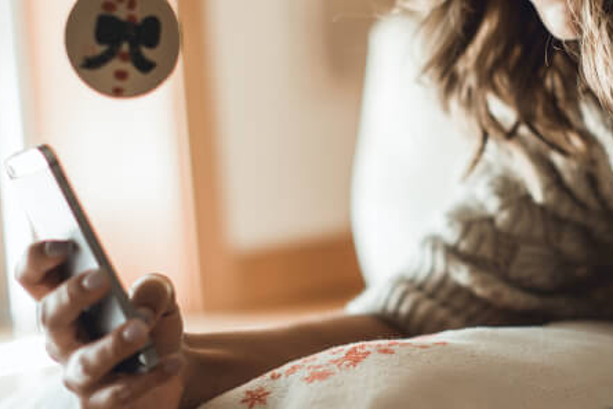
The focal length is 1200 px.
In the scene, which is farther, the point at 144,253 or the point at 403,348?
the point at 144,253

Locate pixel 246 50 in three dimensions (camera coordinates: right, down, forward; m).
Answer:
(-0.11, -0.29, 2.28)

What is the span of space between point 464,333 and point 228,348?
0.65 ft

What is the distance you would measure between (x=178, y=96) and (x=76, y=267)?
125 centimetres

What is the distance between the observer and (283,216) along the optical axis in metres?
2.32

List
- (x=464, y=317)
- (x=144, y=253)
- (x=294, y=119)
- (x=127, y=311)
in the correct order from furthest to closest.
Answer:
1. (x=294, y=119)
2. (x=144, y=253)
3. (x=464, y=317)
4. (x=127, y=311)

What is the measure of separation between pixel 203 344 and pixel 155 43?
11.5 inches

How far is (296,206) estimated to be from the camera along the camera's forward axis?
2351 mm

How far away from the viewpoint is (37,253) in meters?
0.81

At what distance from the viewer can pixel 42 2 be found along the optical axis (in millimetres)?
1026

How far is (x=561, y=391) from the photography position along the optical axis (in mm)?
841

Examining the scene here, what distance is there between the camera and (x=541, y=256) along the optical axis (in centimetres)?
120

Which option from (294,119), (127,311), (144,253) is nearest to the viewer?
(127,311)

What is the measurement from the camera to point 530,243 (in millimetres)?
1201

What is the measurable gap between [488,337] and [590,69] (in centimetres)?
25

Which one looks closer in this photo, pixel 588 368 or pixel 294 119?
pixel 588 368

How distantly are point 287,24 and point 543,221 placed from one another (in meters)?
1.23

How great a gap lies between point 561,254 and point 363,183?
0.67m

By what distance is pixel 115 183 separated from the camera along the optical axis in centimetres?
159

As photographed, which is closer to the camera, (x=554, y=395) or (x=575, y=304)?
(x=554, y=395)

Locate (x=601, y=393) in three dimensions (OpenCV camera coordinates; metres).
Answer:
(0.21, 0.14, 0.86)

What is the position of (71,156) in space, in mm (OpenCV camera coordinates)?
(-249, -51, 1311)

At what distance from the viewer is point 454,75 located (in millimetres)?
1220
